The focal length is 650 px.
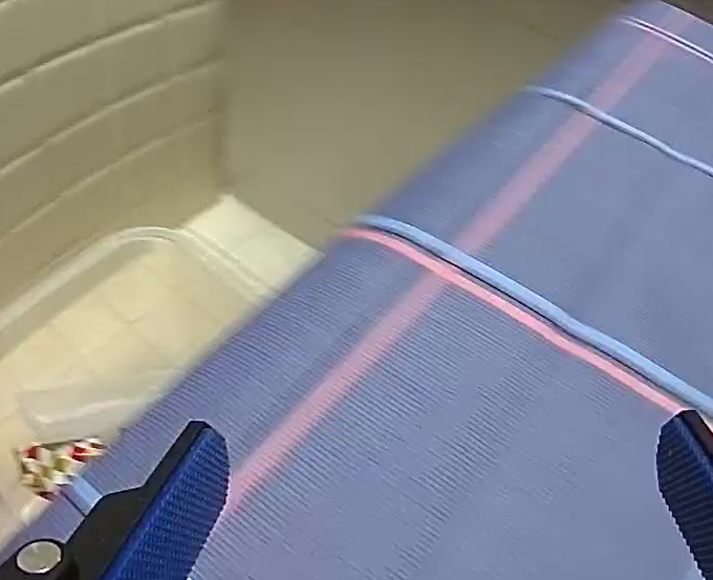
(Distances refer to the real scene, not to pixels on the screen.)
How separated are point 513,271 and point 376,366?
0.262 ft

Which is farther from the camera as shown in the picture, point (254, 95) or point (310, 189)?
point (254, 95)

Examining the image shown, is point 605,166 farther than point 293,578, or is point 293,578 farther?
point 605,166

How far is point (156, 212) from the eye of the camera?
65.6cm

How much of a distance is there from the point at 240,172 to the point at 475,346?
1276 millimetres

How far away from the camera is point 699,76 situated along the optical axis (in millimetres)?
419

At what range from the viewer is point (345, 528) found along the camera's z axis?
20.2 cm

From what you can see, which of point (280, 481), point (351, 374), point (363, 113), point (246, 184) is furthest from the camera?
point (363, 113)

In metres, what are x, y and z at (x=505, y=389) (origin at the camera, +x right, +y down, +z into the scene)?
(0.056, 0.038, 0.240)

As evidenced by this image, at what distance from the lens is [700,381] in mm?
247

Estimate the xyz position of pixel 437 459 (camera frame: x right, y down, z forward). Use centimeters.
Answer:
(2.7, 6.0, 22.0)

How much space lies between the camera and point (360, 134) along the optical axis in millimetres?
1583

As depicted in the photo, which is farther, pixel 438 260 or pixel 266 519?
pixel 438 260

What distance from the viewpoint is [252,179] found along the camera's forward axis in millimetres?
1444

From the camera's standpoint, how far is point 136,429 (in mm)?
224

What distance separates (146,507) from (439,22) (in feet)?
7.031

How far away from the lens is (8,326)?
22.11 inches

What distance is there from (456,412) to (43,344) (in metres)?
0.499

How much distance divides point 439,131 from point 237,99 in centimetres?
54.1

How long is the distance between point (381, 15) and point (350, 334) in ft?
6.462

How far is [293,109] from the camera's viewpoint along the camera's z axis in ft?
5.321

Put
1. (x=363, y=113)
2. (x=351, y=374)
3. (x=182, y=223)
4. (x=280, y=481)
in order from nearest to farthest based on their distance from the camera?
(x=280, y=481) → (x=351, y=374) → (x=182, y=223) → (x=363, y=113)

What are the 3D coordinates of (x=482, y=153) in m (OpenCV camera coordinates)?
(0.066, -0.072, 0.331)
